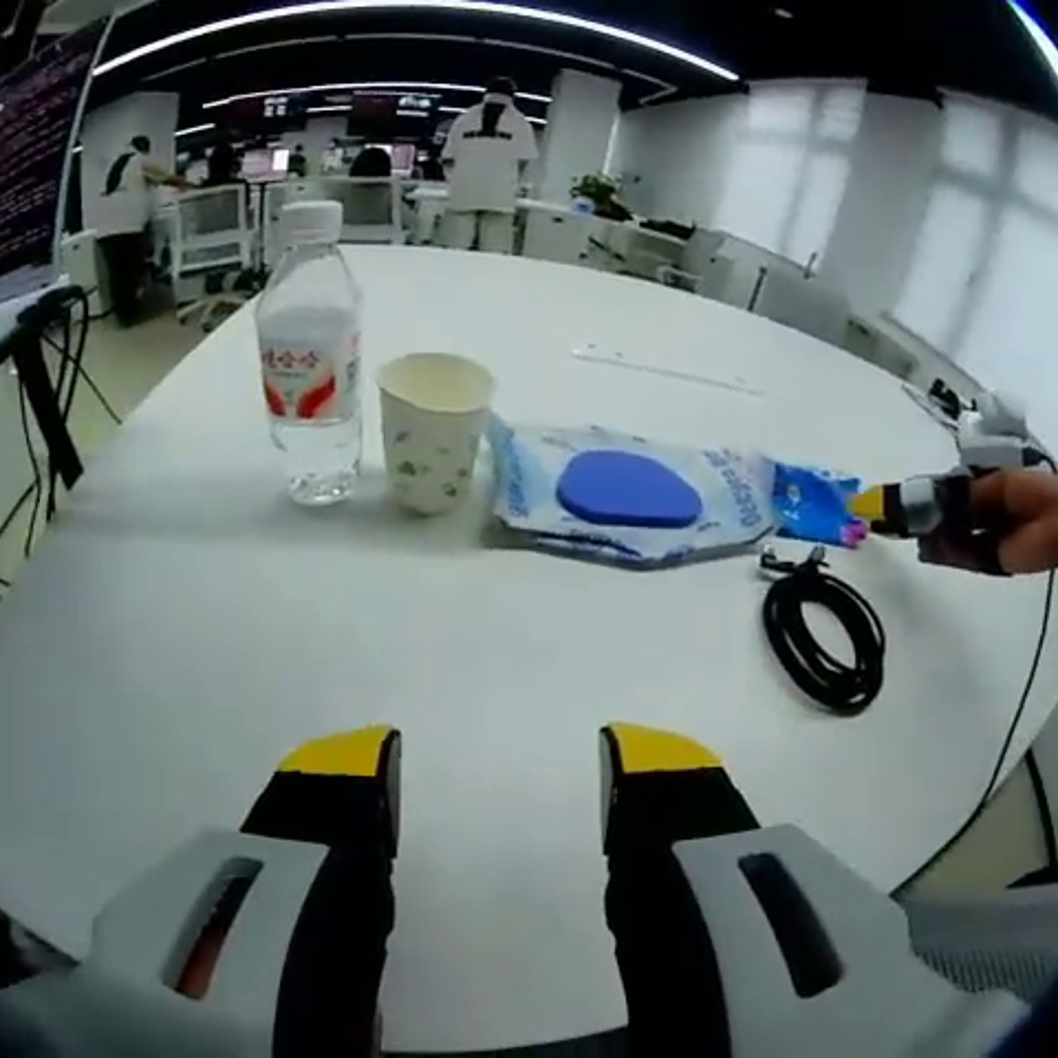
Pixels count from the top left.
Question: In a horizontally flipped copy of this image, which side of the paper cup would the wet wipes pack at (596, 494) be on, left or right?
Answer: left

Question: If a person looks straight into the lens, is the wet wipes pack on their right side relative to the paper cup?
Answer: no

